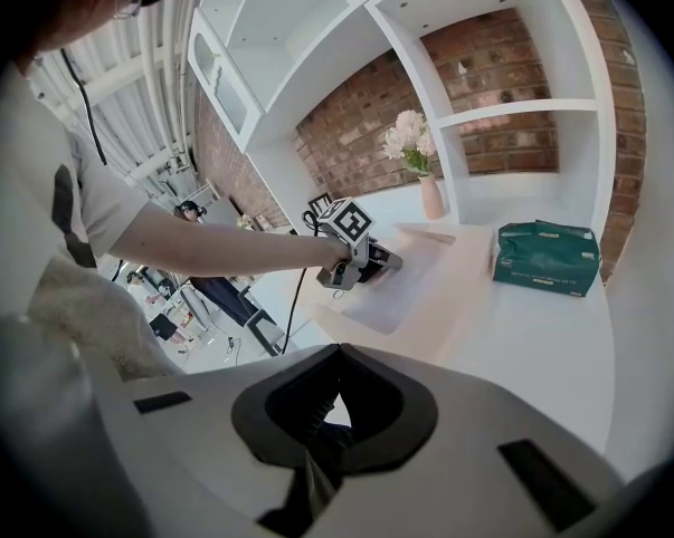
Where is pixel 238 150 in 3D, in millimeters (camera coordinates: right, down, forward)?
(-883, -1051, 1199)

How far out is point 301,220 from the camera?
2.717 feet

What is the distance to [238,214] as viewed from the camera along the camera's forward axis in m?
2.32

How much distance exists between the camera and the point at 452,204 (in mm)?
278

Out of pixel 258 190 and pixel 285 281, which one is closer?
pixel 285 281

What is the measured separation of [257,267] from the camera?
0.27 m

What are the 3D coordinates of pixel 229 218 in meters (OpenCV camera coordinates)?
(-1.608, -0.751, 2.246)

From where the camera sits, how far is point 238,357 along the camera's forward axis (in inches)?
62.53

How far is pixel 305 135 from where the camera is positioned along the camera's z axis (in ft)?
2.35

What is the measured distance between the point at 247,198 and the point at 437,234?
6.932 ft

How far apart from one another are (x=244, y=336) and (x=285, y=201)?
1781 millimetres

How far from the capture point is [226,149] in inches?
51.90

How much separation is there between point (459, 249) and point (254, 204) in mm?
2099

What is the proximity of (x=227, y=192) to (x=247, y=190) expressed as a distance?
2.980 feet

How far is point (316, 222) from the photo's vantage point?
0.31m

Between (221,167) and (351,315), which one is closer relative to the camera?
(351,315)

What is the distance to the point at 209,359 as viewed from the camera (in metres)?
1.81

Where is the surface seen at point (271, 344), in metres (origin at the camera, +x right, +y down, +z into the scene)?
(-0.354, 0.405, 0.840)

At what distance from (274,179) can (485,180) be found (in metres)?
0.81

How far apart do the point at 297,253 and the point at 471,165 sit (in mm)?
588

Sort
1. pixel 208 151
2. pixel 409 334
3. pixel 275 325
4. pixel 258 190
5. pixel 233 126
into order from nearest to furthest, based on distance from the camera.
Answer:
pixel 409 334 < pixel 233 126 < pixel 275 325 < pixel 258 190 < pixel 208 151

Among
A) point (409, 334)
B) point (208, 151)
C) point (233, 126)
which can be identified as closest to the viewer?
point (409, 334)

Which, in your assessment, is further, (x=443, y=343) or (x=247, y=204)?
(x=247, y=204)
